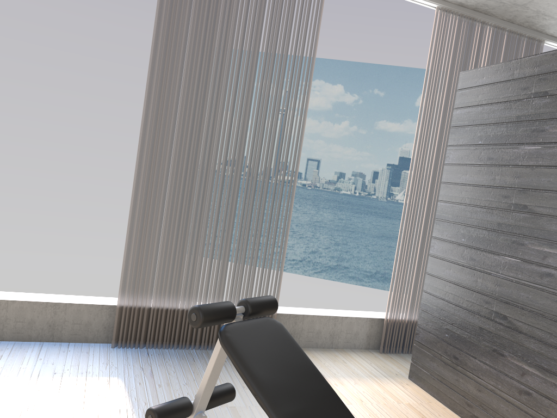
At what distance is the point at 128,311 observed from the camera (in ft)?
10.3

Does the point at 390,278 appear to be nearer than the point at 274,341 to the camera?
No

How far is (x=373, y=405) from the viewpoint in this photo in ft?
9.42

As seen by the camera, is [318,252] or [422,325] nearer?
[422,325]

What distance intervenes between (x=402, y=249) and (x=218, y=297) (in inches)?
58.5

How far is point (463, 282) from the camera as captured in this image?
3.00 meters

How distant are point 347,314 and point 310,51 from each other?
6.64 feet

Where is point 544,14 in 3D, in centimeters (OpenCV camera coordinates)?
(200, -146, 363)

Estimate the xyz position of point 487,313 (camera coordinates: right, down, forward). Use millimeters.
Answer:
(1206, 605, 2789)

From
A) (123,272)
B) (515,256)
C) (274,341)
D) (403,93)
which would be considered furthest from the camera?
(403,93)

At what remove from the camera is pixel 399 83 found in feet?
103

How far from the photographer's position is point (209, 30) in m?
3.14

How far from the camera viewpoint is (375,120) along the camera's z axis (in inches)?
1255

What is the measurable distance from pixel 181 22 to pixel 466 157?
6.62 ft

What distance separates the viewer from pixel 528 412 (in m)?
2.45

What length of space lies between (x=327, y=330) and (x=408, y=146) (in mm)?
29375

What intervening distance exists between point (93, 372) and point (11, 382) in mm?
419

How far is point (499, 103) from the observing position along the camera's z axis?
2.91 metres

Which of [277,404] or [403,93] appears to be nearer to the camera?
[277,404]

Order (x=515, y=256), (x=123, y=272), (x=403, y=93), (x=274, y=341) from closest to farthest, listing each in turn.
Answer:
(x=274, y=341) → (x=515, y=256) → (x=123, y=272) → (x=403, y=93)

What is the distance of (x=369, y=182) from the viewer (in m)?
32.0

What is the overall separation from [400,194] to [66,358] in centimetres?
3038

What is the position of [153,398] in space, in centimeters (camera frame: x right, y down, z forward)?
(-66, 100, 256)
